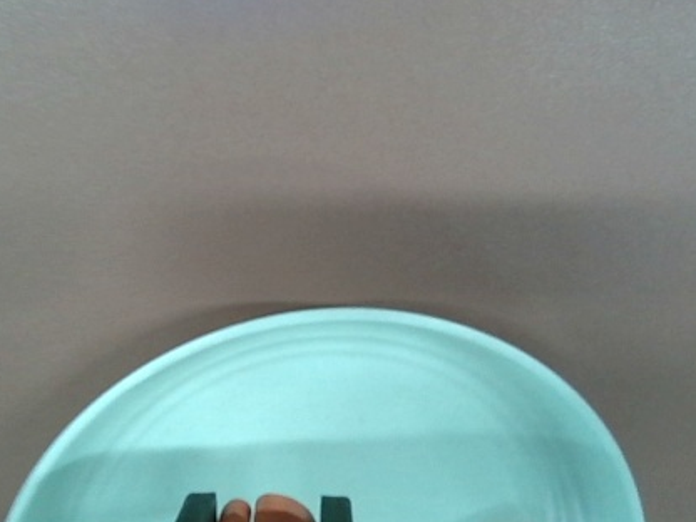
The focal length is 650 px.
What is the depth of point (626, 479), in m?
0.194
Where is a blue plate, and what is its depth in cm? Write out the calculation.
Position in the image: (407, 414)
Opposite edges: (61, 435), (639, 507)
Size in pixels = sqrt((639 - 61)**2 + (507 - 435)**2) = 582 px
Physical size ~ 17.1 cm
Distance from the camera = focal length * physical size / size in pixels = 650 * 17.1 / 582 = 19.1 cm
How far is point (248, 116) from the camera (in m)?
0.180
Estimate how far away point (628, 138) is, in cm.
19.3
